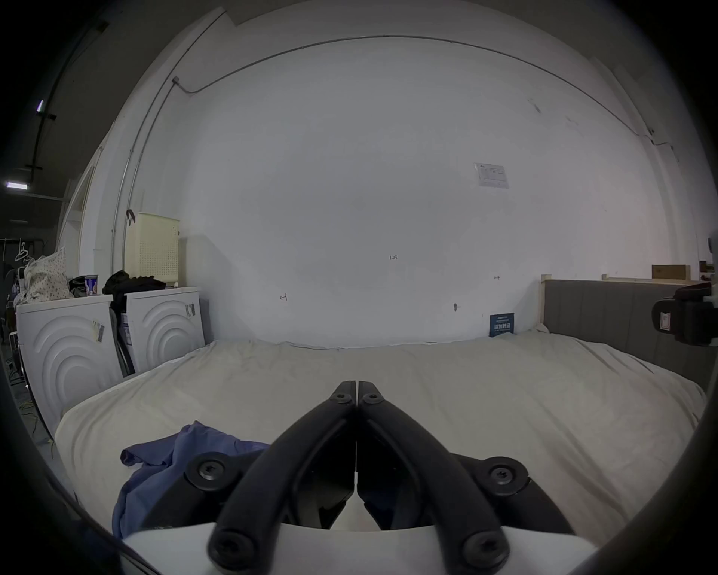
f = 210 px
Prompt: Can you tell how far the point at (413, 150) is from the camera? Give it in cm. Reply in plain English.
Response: Estimated at 109.3 centimetres.

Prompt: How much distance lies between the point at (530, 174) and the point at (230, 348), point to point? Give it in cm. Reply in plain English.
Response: They're about 215.6 centimetres apart.

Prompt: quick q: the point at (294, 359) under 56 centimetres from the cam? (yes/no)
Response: No.

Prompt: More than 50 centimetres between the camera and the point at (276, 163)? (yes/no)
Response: Yes.

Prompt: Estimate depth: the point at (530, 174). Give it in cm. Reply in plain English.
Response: Depth: 100.6 centimetres.

